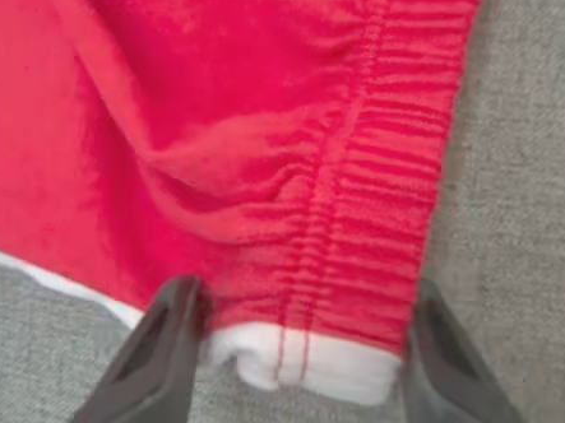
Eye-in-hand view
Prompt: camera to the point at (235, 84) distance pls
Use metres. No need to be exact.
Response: I'd estimate 0.12 metres.

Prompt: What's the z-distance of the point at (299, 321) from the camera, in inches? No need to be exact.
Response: That's 4 inches.

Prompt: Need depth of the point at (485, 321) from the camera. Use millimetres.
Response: About 98 millimetres.

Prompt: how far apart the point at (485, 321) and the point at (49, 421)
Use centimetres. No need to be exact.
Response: Around 8 centimetres, point to point.

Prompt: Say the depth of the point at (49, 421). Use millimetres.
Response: 123 millimetres or so.

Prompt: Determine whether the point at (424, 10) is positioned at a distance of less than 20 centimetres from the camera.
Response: yes

